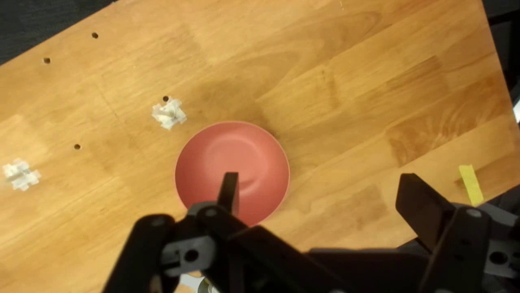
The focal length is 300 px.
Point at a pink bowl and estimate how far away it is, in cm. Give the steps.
Location: (232, 147)
Opposite edges: (180, 154), (288, 185)
Size in the image = sqrt((288 - 180)^2 + (185 - 154)^2) = 112 px
Actual size: about 16.8 cm
Distance from the camera = focal length * actual size / size in the image = 300 * 16.8 / 112 = 45.0 cm
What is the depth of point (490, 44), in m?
0.498
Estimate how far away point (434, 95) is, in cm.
50.9
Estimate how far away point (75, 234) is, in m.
0.498
